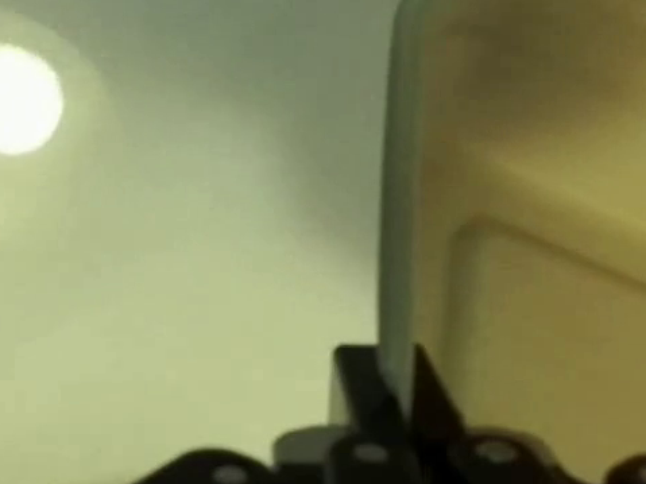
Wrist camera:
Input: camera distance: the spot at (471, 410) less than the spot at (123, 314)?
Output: yep
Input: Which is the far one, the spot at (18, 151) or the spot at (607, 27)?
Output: Probably the spot at (18, 151).
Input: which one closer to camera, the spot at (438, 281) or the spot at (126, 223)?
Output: That's the spot at (438, 281).
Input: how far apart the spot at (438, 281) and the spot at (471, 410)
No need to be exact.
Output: They're about 23 mm apart.
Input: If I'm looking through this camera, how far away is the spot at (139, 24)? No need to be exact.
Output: Close to 224 mm.
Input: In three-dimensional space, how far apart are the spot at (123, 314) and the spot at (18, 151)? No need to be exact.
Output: That's roughly 58 mm.
